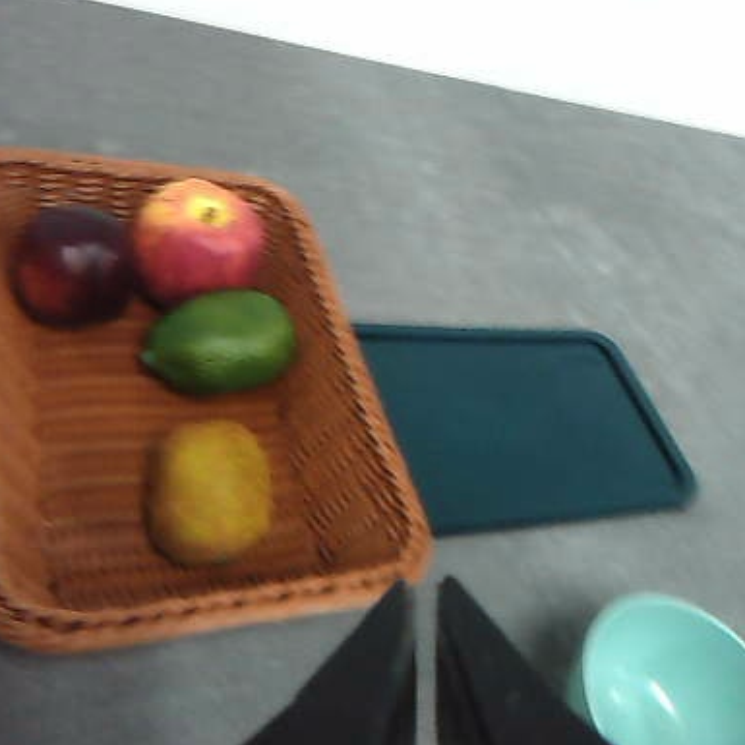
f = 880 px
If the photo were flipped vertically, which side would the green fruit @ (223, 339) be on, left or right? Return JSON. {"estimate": "left"}
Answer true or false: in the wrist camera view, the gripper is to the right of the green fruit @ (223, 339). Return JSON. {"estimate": "true"}
